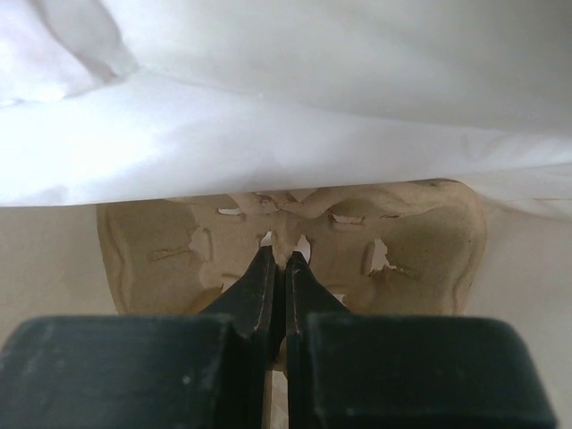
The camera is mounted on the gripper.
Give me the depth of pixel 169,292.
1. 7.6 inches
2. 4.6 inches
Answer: 1.
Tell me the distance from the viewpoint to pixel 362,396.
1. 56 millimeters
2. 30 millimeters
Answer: 2.
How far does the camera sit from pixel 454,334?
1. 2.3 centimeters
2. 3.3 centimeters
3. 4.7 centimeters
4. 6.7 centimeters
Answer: 2.
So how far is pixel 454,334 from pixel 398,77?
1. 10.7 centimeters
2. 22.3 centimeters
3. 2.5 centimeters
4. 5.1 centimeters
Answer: 2.
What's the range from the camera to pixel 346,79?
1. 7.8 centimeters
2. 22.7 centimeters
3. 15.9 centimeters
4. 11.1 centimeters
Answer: 2.
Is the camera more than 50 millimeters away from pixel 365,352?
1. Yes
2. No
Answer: 2.
